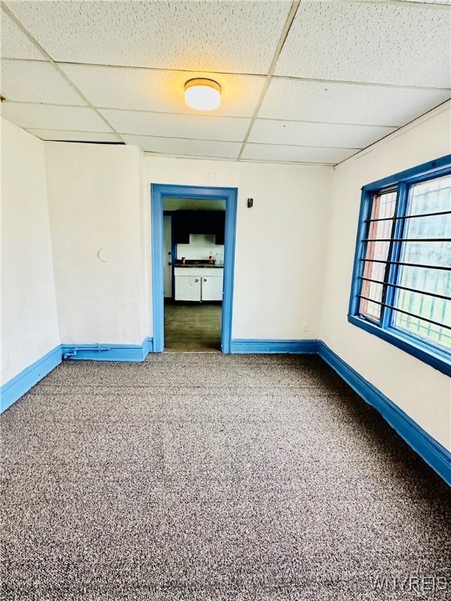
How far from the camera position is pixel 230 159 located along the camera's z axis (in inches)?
129

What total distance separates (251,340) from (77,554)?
2765 mm

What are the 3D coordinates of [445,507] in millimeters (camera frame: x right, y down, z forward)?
(1243, 1172, 1575)

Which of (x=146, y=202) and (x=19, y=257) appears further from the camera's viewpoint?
(x=146, y=202)

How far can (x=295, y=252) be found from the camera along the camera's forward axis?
3600mm

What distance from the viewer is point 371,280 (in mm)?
2600

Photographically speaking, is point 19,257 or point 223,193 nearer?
point 19,257

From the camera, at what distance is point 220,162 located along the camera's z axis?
11.0ft

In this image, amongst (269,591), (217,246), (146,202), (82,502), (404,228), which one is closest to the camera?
(269,591)

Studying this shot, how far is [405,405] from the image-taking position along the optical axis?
2189 mm

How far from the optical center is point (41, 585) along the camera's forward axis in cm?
116

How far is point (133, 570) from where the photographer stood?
1223 mm

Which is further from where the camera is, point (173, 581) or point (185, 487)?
point (185, 487)

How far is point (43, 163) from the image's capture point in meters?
2.92

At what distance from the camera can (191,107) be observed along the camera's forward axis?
1955mm

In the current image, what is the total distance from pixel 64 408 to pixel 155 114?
8.32 feet

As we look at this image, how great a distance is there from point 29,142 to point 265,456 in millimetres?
3468

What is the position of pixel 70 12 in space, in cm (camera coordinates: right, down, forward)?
(-67, -125, 120)

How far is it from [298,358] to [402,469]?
6.14 feet

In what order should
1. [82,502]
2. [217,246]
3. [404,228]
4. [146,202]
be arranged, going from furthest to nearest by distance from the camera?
1. [217,246]
2. [146,202]
3. [404,228]
4. [82,502]

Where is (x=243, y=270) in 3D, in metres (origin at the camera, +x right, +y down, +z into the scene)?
(0.24, -0.39, 3.60)

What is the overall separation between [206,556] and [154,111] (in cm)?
277

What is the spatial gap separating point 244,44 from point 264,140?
4.33 feet
